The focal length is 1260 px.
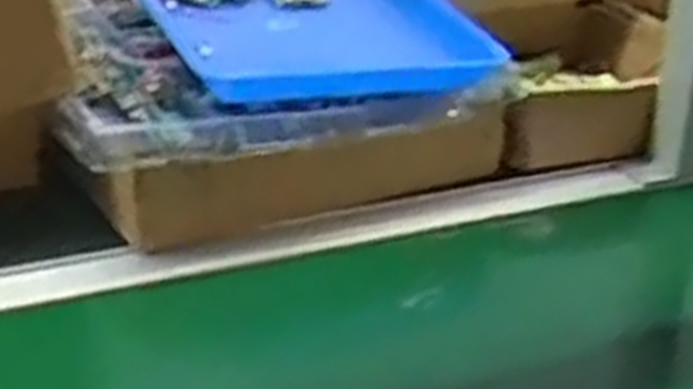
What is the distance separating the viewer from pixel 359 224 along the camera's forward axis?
946 millimetres

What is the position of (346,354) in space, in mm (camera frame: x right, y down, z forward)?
(0, 137, 1072)

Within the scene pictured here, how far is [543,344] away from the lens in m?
1.089

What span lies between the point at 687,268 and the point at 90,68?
1.675 feet

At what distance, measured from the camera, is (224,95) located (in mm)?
895

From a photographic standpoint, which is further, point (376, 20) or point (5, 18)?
point (376, 20)

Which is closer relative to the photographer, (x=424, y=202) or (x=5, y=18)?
(x=5, y=18)

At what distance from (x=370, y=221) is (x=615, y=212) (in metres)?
0.206

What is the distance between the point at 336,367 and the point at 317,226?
0.640 feet

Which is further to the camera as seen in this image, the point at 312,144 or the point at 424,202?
the point at 424,202

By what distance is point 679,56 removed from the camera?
1008 millimetres

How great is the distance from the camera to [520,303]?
1067 millimetres

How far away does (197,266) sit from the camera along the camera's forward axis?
2.835 feet

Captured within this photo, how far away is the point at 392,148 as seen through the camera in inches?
37.48

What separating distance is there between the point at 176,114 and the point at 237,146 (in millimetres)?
57

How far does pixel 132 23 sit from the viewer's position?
3.395ft

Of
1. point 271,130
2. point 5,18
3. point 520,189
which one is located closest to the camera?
point 5,18

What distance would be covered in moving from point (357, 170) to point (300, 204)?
0.050 m

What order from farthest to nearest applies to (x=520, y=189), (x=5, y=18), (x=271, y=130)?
(x=520, y=189), (x=271, y=130), (x=5, y=18)

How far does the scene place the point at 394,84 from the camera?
92.1 cm

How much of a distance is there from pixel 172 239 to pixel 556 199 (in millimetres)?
312

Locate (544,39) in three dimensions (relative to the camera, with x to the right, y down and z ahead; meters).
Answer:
(0.205, -0.160, 1.293)

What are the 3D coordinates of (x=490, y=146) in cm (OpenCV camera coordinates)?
(11.6, -3.8, 100.6)
